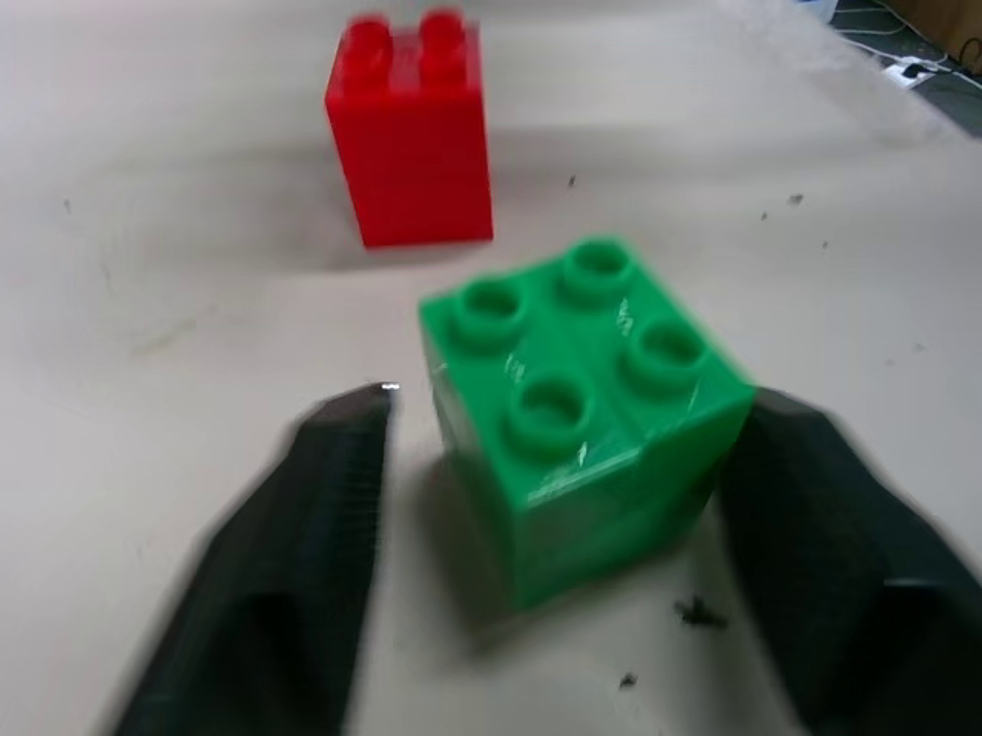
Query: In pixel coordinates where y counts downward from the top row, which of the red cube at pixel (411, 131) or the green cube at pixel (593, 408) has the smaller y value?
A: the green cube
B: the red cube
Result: B
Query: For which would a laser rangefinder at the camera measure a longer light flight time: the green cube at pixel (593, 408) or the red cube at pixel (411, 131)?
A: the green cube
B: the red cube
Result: B
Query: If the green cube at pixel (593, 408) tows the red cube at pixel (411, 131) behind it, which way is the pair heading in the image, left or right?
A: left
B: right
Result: B
